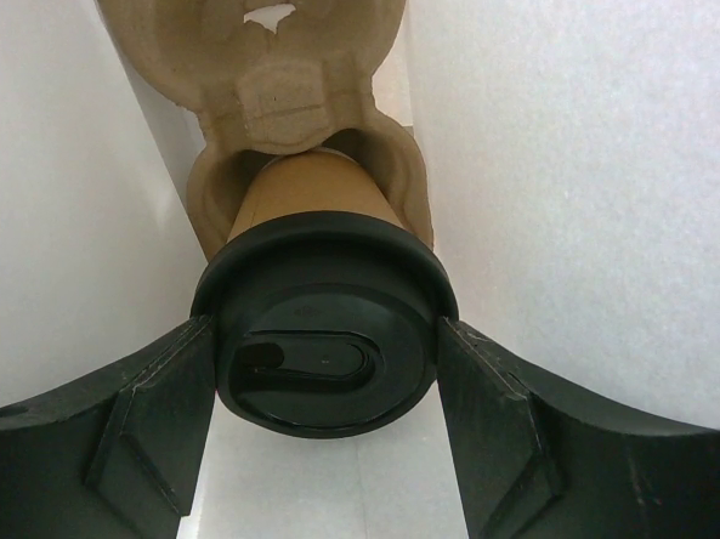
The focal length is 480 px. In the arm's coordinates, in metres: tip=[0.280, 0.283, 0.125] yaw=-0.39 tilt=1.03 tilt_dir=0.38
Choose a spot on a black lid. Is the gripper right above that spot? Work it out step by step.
Black lid: at (322, 363)
Spot straight below the gripper: (319, 306)
Offset right in the picture ≈ -0.003 m
Offset up in the picture ≈ -0.016 m
Picture right, in the arm's axes = (cos(yaw), sin(yaw)) = (cos(-0.39), sin(-0.39)) = (0.925, -0.380)
Picture up, in the arm's axes = (-sin(yaw), cos(yaw)) = (0.380, 0.925)
Move = offset right × picture right + offset up × picture up = -0.003 × (0.925, -0.380) + (-0.016) × (0.380, 0.925) = (-0.009, -0.014) m
Goal = tip + move = (0.280, 0.283) + (-0.009, -0.014) = (0.271, 0.269) m
Distance to move = √((-0.009)² + (-0.014)²) = 0.017 m
Lined up (within 0.02 m)? 0.017 < 0.02, so yes
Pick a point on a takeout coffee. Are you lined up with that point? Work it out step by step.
Takeout coffee: at (307, 193)
Spot straight below the gripper: (319, 306)
Offset right in the picture ≈ 0.019 m, ignoring height (the point only appears left of the landing spot because of the viewpoint)
Offset up in the picture ≈ 0.032 m
Picture right, in the arm's axes = (cos(yaw), sin(yaw)) = (cos(-0.39), sin(-0.39)) = (0.925, -0.380)
Picture up, in the arm's axes = (-sin(yaw), cos(yaw)) = (0.380, 0.925)
Move = offset right × picture right + offset up × picture up = 0.019 × (0.925, -0.380) + 0.032 × (0.380, 0.925) = (0.030, 0.022) m
Goal = tip + move = (0.280, 0.283) + (0.030, 0.022) = (0.310, 0.305) m
Distance to move = √(0.030² + 0.022²) = 0.037 m
Lined up (within 0.02 m)? 0.037 ≥ 0.02, so no
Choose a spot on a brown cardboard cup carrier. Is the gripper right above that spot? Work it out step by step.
Brown cardboard cup carrier: at (271, 90)
Spot straight below the gripper: (319, 306)
Offset right in the picture ≈ 0.036 m, ignoring height (the point only appears left of the landing spot because of the viewpoint)
Offset up in the picture ≈ 0.070 m
Picture right, in the arm's axes = (cos(yaw), sin(yaw)) = (cos(-0.39), sin(-0.39)) = (0.925, -0.380)
Picture up, in the arm's axes = (-sin(yaw), cos(yaw)) = (0.380, 0.925)
Move = offset right × picture right + offset up × picture up = 0.036 × (0.925, -0.380) + 0.070 × (0.380, 0.925) = (0.060, 0.051) m
Goal = tip + move = (0.280, 0.283) + (0.060, 0.051) = (0.340, 0.334) m
Distance to move = √(0.060² + 0.051²) = 0.079 m
Lined up (within 0.02 m)? 0.079 ≥ 0.02, so no
